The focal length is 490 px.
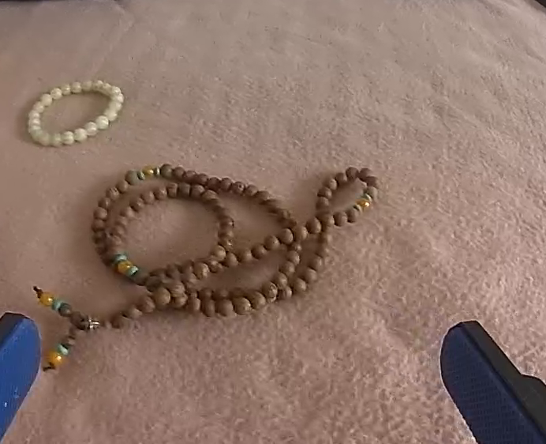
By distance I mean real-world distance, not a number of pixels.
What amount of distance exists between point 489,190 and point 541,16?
0.251 metres

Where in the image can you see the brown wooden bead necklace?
(217,252)

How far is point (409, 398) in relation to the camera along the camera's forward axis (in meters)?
0.174

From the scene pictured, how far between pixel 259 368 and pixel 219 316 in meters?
0.028

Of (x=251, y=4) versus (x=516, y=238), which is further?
(x=251, y=4)

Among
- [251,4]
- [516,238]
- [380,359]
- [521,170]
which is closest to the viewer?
[380,359]

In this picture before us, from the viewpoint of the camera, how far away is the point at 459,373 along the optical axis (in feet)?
0.337

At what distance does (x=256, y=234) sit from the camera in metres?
0.217

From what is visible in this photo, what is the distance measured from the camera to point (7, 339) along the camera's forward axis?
0.093 meters

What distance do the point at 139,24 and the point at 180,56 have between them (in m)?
0.065

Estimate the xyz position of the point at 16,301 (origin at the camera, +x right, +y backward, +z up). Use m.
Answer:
(-0.113, -0.194, -0.038)

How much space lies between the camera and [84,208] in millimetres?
228

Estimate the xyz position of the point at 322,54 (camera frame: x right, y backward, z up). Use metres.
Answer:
(0.034, -0.311, 0.111)

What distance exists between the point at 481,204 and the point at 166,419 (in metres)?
0.177

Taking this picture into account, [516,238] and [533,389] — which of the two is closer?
[533,389]

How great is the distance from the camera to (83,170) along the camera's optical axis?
0.799 ft

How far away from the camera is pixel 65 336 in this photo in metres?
0.183

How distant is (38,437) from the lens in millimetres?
159
